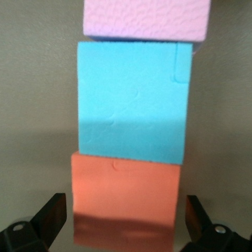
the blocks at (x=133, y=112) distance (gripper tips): 9 centimeters
